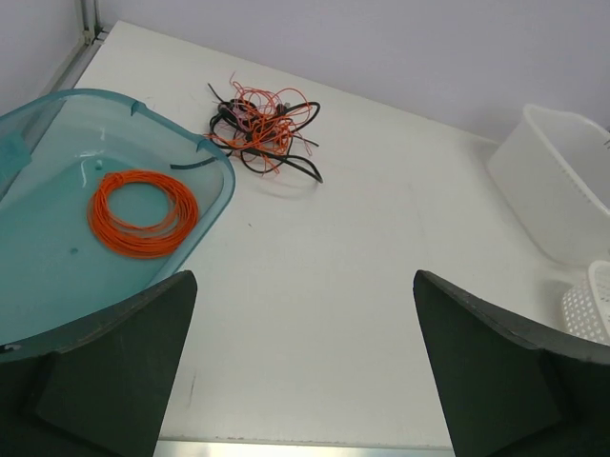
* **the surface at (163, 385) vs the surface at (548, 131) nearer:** the surface at (163, 385)
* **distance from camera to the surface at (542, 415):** 6.8 cm
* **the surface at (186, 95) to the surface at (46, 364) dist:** 65.7 cm
